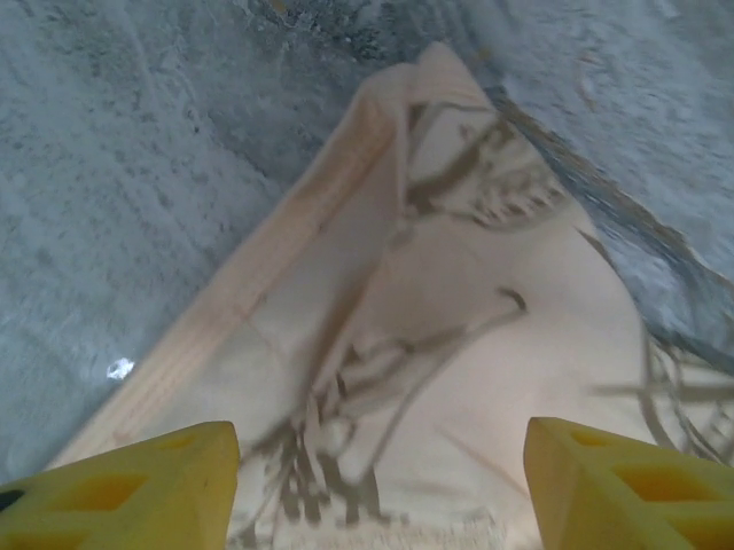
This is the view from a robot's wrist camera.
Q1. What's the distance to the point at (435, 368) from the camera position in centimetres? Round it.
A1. 12 cm.

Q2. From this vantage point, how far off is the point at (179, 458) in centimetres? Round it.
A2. 7 cm.

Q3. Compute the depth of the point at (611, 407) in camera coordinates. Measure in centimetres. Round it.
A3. 13 cm.

